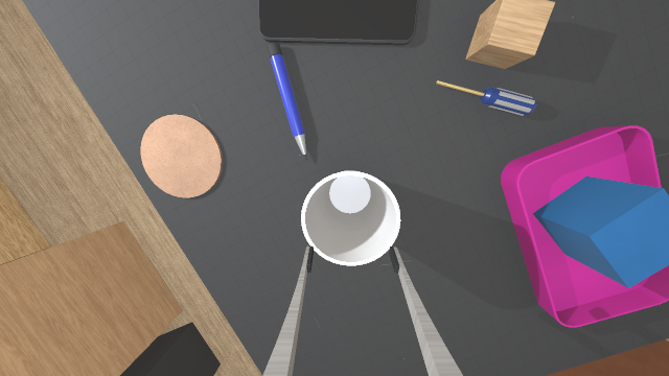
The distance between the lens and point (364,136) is 25 cm.
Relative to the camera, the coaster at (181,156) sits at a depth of 26 cm.
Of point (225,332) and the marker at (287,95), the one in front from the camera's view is the marker at (287,95).
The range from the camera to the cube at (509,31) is 19 cm.
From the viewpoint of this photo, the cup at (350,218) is 25 cm away.
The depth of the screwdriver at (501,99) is 22 cm.
